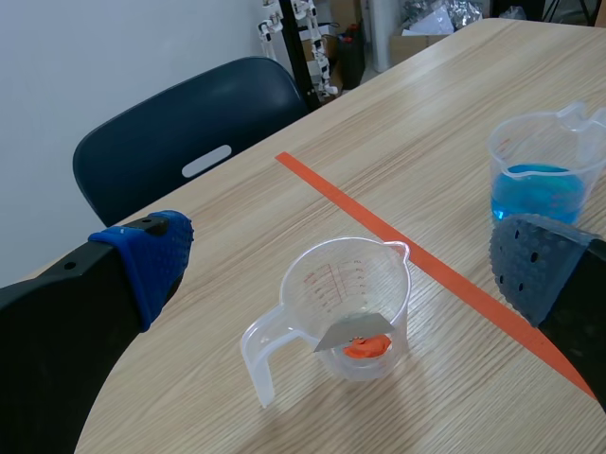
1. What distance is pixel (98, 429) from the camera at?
approximately 0.323 m
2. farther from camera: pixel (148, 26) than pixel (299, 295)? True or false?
true
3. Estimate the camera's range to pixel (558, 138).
approximately 0.348 m
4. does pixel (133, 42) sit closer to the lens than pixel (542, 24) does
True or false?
false
